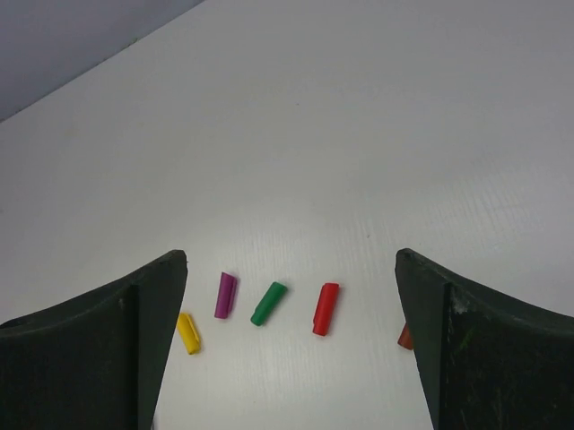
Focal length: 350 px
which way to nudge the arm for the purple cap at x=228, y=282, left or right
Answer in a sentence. For the purple cap at x=228, y=282, it's left.
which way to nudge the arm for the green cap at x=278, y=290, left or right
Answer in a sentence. For the green cap at x=278, y=290, it's left.
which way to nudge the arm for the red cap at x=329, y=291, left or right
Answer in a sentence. For the red cap at x=329, y=291, it's right.
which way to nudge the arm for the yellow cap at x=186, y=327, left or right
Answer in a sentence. For the yellow cap at x=186, y=327, it's left.
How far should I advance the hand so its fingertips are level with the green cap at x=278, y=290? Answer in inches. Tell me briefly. 2.3 inches forward.
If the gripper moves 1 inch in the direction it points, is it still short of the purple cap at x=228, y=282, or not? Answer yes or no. Yes.
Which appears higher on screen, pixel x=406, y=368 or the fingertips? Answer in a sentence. In the picture, the fingertips appear higher than pixel x=406, y=368.
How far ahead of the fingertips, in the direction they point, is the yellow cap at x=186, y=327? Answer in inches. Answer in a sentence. The yellow cap at x=186, y=327 is 1.8 inches ahead.
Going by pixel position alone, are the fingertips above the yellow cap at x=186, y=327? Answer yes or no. Yes.
